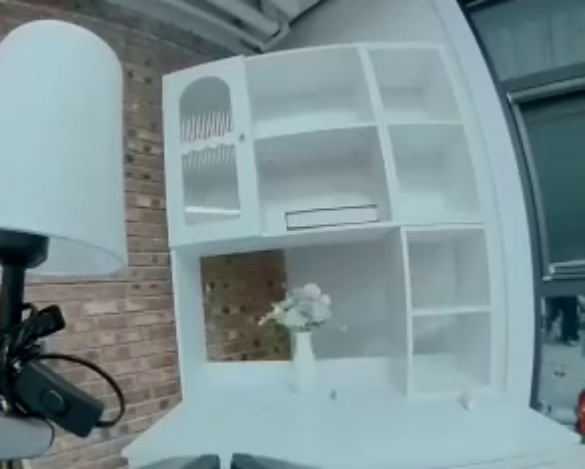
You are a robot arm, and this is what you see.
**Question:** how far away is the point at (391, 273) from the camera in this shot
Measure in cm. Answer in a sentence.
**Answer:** The range from the camera to the point at (391, 273) is 98.6 centimeters.

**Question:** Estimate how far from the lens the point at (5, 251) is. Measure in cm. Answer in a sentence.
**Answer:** Looking through the camera, the point at (5, 251) is about 14.5 centimeters away.

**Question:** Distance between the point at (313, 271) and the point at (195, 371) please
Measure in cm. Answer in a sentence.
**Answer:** A string stretched from the point at (313, 271) to the point at (195, 371) would measure 85.1 centimeters.

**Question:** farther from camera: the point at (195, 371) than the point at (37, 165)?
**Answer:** Yes.

